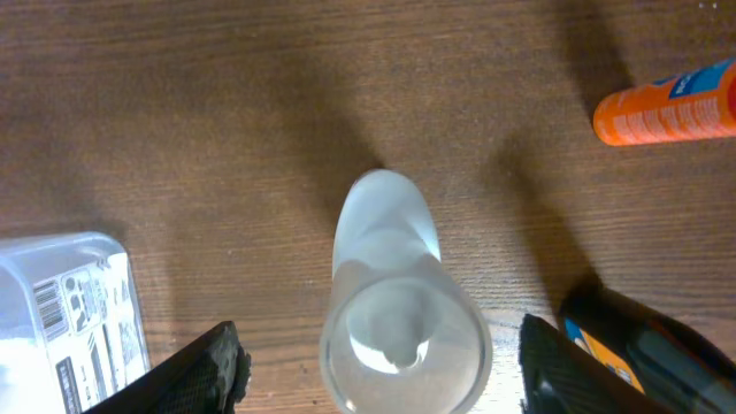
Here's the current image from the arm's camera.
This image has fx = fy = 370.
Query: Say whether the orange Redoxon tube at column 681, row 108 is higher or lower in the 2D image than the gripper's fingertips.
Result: Higher.
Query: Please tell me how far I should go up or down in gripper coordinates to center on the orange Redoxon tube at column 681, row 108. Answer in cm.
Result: Up 4.6cm.
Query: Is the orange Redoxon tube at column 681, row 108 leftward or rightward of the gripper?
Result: Right.
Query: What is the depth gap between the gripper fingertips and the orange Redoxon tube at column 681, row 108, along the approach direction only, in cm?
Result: 7.3cm.
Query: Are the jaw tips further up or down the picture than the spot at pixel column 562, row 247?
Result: Down.
